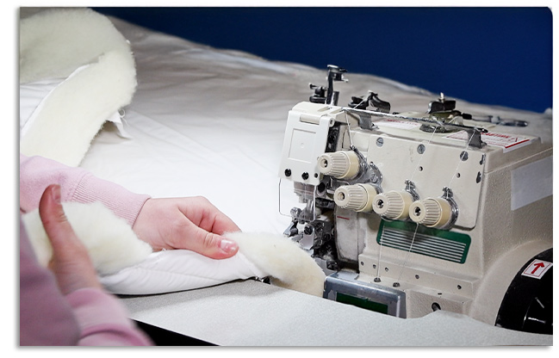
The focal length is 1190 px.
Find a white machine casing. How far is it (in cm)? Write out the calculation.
Pixel: (439, 211)
Edges: (282, 157), (550, 260)
Size in pixels = √((550 - 282)² + (260 - 157)²) = 287 px
Physical size ≈ 29.0 cm
Depth = focal length · physical size / size in pixels = 1190 · 29.0 / 287 = 120.2 cm
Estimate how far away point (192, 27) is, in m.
1.34
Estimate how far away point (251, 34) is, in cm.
133.4
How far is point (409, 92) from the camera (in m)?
1.33
